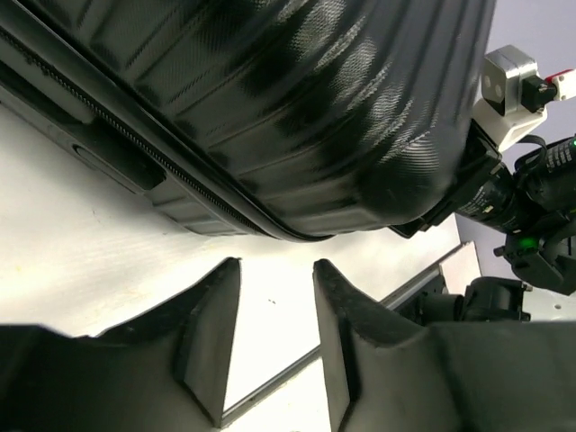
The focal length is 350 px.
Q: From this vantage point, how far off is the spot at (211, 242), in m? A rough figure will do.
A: About 0.32 m from the camera.
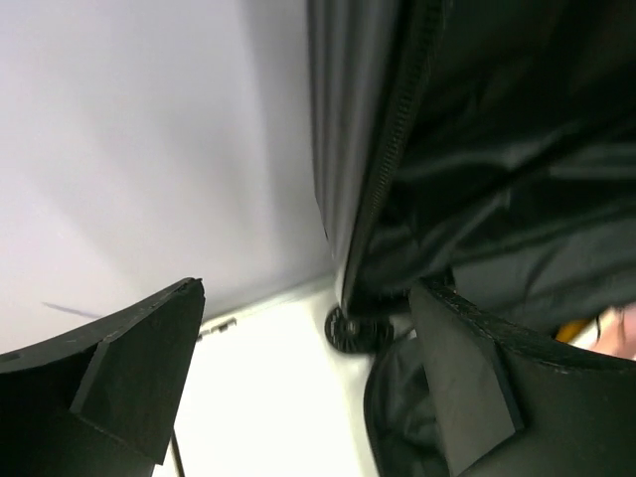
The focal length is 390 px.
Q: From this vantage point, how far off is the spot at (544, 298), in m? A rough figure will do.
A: About 0.31 m from the camera.
